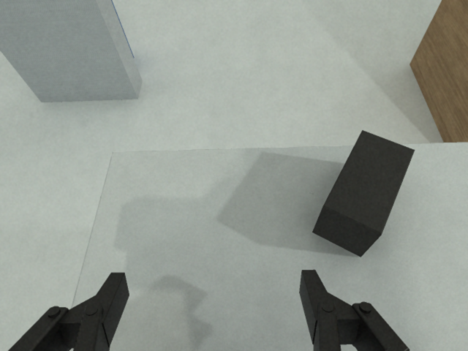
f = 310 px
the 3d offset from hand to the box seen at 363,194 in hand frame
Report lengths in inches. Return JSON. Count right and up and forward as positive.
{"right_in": 3.2, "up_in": 1.0, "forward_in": 1.5}

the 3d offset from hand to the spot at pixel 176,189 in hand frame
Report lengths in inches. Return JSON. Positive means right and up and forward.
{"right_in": -1.2, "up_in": 0.1, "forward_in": 3.5}

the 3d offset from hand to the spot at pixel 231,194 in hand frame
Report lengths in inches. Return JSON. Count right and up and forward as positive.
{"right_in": 0.3, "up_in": 0.1, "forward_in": 3.2}

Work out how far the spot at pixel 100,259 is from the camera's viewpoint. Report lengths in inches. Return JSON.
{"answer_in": 8.0}

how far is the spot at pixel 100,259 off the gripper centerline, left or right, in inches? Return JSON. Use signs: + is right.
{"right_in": -3.0}

